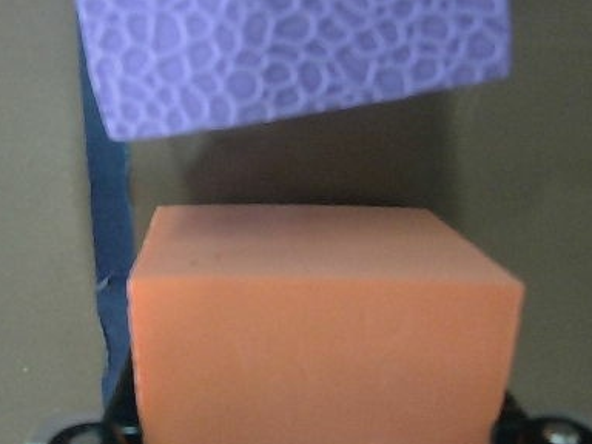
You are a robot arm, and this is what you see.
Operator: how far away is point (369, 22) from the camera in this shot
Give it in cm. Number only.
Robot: 9.9
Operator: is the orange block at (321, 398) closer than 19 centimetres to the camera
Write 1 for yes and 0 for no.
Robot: 1
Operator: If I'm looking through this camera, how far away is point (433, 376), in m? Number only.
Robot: 0.118
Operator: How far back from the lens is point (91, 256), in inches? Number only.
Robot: 6.8
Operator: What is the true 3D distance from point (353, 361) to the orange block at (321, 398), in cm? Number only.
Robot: 0.8
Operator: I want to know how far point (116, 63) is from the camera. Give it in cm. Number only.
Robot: 9.8
